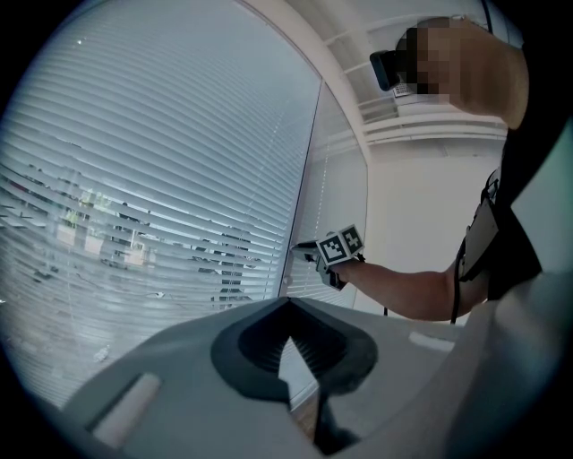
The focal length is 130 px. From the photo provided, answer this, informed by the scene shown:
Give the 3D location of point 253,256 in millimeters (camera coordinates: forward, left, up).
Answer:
(370, 98, -79)

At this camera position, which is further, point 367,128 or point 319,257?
point 367,128

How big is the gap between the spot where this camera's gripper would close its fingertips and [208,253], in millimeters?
253

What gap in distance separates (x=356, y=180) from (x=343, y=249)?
1.06 m

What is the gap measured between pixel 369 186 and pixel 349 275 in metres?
1.56

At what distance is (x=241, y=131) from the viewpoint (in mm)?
324

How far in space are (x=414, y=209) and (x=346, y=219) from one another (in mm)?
998

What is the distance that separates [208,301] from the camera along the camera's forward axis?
0.27 metres

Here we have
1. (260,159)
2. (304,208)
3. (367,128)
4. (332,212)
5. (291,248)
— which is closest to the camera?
(260,159)

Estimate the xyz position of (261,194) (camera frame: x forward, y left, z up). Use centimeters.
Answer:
(39.0, 8.0, 10.4)

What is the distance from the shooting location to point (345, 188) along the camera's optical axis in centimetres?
87.6

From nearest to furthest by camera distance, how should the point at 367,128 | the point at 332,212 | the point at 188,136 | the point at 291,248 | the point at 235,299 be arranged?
the point at 188,136 < the point at 235,299 < the point at 291,248 < the point at 332,212 < the point at 367,128

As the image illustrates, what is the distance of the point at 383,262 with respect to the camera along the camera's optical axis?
1.18m

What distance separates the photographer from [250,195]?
1.183 feet

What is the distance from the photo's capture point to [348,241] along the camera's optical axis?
287 millimetres

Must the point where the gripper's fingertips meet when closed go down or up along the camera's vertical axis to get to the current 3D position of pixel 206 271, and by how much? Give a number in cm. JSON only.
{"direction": "down", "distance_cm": 4.2}

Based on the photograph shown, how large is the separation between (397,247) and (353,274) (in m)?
1.27

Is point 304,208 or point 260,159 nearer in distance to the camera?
point 260,159

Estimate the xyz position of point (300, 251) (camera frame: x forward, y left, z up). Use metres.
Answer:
(0.416, -0.037, -0.070)

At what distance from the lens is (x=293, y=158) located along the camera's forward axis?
0.49 metres

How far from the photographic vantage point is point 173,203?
21.8 centimetres

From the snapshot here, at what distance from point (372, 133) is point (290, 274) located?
83.60 inches

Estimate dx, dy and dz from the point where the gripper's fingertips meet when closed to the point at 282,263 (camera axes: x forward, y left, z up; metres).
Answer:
(0.334, 0.029, -0.061)

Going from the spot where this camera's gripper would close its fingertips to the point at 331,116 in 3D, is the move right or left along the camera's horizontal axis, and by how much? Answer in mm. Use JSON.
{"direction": "right", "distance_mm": 293}

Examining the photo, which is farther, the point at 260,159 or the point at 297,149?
the point at 297,149

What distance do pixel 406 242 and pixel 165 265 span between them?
5.581ft

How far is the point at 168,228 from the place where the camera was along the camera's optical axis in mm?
214
